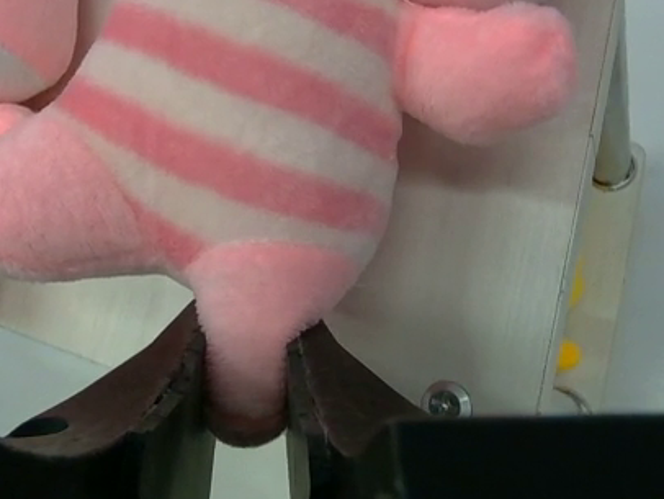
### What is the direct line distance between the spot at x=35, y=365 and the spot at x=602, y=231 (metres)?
0.579 metres

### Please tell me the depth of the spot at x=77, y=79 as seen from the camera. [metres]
0.119 metres

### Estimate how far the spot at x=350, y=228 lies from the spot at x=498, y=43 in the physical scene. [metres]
0.042 metres

